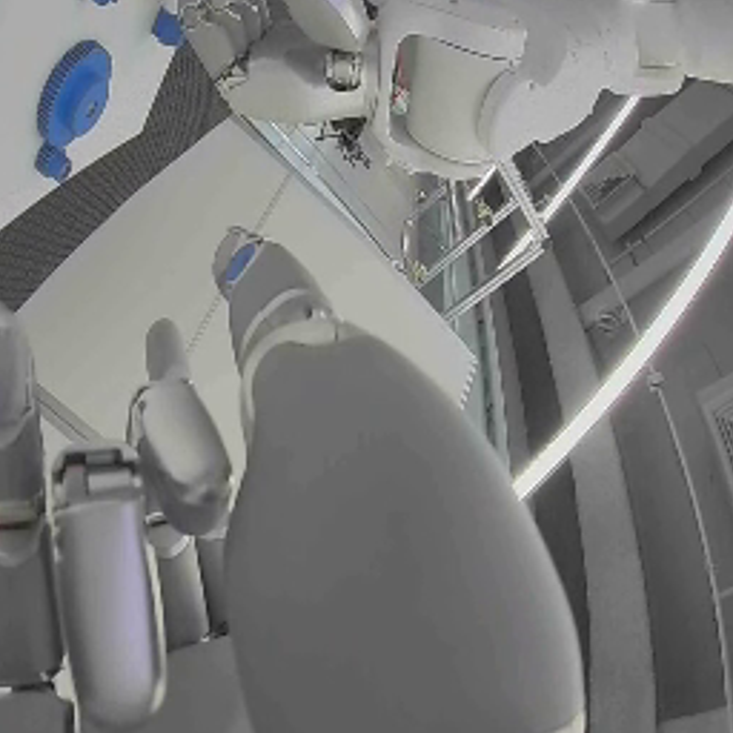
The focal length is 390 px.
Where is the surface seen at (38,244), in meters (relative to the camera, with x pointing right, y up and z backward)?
(-0.290, 0.098, -0.262)

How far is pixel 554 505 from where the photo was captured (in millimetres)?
2761

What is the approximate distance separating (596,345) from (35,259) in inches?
141.09

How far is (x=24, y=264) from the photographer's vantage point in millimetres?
254

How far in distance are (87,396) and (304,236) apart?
792 millimetres

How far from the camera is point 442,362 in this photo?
1.474 metres

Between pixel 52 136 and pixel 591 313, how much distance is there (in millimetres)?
3632

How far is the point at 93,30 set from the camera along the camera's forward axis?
0.548 ft

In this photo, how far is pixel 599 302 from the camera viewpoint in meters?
3.081

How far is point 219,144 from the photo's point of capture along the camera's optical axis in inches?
45.31

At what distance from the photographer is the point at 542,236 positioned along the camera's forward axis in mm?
1476

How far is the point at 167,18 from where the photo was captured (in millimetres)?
231

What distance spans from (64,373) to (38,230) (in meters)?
0.801

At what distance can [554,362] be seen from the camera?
3073 millimetres

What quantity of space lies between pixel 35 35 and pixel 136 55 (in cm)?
12.9

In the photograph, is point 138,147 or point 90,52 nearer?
point 90,52

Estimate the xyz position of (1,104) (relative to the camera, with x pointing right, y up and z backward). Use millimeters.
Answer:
(-183, 121, -127)

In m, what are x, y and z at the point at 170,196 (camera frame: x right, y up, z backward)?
(-0.581, 0.434, -1.048)

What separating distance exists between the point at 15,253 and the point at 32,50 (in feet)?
0.536
